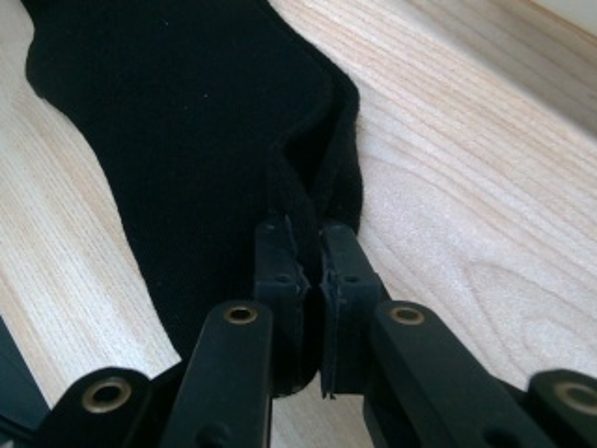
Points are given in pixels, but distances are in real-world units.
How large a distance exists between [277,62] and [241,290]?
74 millimetres

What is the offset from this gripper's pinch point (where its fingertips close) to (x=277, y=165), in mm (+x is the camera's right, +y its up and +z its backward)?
(-5, 21, 9)

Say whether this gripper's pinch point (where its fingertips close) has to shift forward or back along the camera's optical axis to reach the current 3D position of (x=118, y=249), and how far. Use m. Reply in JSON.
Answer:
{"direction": "forward", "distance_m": 0.027}

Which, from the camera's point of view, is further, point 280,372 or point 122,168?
point 122,168

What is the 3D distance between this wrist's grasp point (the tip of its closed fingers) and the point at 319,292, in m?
0.035

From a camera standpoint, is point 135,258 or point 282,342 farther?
point 135,258

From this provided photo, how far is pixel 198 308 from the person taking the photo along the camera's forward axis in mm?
112

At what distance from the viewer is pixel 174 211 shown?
0.124m

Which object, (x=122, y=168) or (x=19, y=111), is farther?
(x=19, y=111)

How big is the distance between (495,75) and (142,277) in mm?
126

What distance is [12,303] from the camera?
0.143 m

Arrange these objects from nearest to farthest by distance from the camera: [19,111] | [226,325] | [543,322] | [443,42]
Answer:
[226,325]
[543,322]
[443,42]
[19,111]

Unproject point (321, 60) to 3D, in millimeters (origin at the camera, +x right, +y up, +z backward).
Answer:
(7, 51, -127)

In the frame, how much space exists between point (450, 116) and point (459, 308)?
0.058 metres

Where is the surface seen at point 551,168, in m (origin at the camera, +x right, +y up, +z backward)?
(0.071, 0.015, -0.119)

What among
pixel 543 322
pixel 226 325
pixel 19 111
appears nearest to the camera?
pixel 226 325

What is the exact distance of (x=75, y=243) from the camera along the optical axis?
5.65 inches

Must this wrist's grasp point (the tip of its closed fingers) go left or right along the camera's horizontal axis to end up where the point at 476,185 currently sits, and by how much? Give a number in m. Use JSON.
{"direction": "right", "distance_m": 0.052}

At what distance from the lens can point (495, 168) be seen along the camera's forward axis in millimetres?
122

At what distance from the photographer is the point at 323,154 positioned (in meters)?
0.109

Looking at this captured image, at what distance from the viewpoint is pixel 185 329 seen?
0.367 ft

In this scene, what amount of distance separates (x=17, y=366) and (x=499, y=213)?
0.221m

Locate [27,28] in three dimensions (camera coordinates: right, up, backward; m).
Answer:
(-0.124, 0.089, -0.175)

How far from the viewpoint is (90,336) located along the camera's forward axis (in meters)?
0.134

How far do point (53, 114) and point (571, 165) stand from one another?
0.605 ft

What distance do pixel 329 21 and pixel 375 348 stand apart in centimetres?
11.9

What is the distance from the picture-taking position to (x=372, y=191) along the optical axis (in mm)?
125
